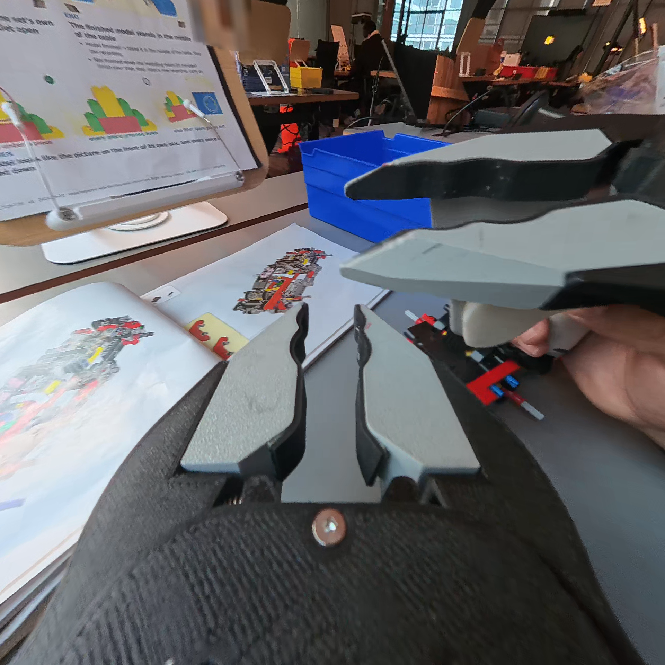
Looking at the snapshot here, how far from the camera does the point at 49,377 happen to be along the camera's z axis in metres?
0.19

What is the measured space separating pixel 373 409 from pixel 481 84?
14.032 ft

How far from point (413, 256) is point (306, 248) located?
313mm

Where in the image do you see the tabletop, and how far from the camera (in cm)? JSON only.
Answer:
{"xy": [593, 504], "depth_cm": 17.3}

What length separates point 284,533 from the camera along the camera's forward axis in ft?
0.16

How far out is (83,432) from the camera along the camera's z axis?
0.17 m

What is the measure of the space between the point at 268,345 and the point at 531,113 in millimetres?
874

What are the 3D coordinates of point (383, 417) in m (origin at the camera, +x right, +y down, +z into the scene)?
(0.014, 0.023, 0.075)

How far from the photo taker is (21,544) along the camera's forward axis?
12.8 centimetres

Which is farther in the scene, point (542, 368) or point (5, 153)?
point (5, 153)

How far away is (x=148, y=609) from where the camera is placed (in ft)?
0.14

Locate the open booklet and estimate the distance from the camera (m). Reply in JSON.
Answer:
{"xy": [215, 306], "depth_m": 0.282}

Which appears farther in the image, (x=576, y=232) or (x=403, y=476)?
(x=576, y=232)

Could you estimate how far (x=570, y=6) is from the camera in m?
4.66

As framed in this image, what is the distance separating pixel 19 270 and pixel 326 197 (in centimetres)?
38.5

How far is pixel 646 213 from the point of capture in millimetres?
81

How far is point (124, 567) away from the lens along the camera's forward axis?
4.8 centimetres

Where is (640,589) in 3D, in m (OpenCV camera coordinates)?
(0.160, 0.133, 0.145)

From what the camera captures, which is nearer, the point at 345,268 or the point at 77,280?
the point at 345,268

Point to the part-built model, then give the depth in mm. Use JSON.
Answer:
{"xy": [482, 370], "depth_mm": 190}
